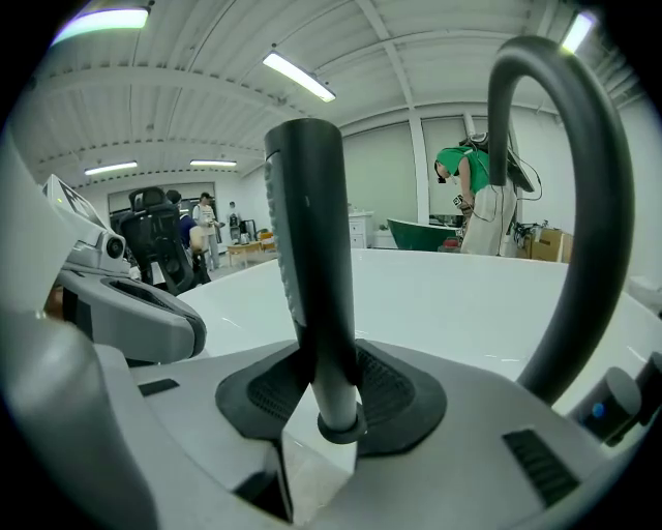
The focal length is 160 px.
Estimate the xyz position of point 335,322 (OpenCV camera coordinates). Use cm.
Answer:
(0.1, 2.7, 6.9)

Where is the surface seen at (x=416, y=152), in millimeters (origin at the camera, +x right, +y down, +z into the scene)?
(1540, -2044, 2323)

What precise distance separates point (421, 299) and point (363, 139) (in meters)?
3.672

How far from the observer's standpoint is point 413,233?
2.148 meters

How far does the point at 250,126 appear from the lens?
2451mm

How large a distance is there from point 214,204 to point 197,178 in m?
1.050

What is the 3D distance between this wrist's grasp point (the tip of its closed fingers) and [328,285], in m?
0.060

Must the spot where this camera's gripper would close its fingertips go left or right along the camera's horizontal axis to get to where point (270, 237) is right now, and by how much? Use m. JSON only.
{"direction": "left", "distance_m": 1.779}

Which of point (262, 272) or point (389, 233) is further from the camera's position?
point (389, 233)

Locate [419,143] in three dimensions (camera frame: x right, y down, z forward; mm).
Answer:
(1590, -2206, 2230)

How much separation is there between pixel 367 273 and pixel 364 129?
3.566 metres

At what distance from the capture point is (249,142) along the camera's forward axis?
306.5 cm

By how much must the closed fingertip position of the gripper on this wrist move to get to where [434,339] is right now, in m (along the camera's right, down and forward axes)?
(0.200, 0.090, 0.141)

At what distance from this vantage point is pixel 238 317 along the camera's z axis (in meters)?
0.329

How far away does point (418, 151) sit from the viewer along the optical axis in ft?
7.535

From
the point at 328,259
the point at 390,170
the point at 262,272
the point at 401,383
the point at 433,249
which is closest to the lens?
the point at 401,383

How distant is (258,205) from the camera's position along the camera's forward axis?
487.3cm

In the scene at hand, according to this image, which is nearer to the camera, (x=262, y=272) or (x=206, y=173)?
(x=262, y=272)

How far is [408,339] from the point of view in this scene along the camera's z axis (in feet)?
0.855

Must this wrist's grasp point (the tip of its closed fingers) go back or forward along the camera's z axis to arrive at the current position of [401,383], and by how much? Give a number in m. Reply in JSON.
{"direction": "back", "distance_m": 0.042}

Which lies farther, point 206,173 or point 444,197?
point 206,173

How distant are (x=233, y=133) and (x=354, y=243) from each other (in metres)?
3.627

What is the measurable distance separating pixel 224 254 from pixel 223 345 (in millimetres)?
5490

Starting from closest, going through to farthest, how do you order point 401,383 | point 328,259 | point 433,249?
point 401,383, point 328,259, point 433,249

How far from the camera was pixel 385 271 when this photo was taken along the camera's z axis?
0.547 m

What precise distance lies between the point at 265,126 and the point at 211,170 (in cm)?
293.1

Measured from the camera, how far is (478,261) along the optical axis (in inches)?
19.80
